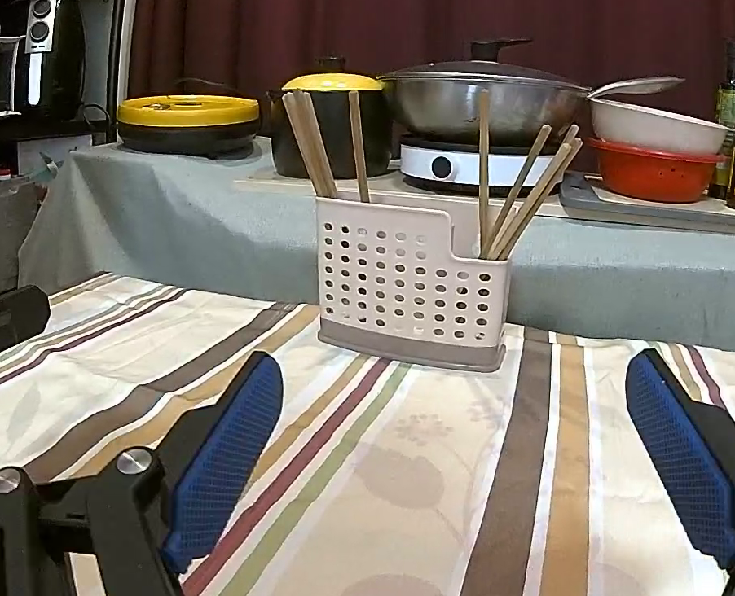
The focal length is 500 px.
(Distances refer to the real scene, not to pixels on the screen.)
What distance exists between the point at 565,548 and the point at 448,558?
0.065 m

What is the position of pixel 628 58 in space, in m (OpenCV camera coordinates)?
(0.544, -0.503, 0.870)

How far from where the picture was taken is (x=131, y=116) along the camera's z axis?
31.91 inches

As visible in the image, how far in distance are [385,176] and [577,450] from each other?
60.3 cm

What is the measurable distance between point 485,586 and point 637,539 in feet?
0.311

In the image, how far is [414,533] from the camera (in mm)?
265

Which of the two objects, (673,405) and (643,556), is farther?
(643,556)

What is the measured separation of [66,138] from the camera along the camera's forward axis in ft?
3.361

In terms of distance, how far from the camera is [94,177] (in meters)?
0.825

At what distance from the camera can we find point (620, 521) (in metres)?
0.255

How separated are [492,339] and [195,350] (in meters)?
0.286

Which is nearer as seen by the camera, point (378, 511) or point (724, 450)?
point (724, 450)

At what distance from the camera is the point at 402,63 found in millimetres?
1069

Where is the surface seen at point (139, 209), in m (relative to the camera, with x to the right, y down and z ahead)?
(-0.394, -0.136, 0.790)

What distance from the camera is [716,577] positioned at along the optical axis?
0.634ft

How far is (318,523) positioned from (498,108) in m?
0.525

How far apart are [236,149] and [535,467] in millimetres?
816

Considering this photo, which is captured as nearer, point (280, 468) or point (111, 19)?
point (280, 468)

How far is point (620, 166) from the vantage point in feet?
2.033

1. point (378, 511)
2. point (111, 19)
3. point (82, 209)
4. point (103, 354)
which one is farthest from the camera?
point (111, 19)

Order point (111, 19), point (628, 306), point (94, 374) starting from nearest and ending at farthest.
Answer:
point (94, 374)
point (628, 306)
point (111, 19)

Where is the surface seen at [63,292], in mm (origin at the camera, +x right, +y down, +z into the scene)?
(-416, 8, 593)

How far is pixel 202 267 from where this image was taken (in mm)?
745
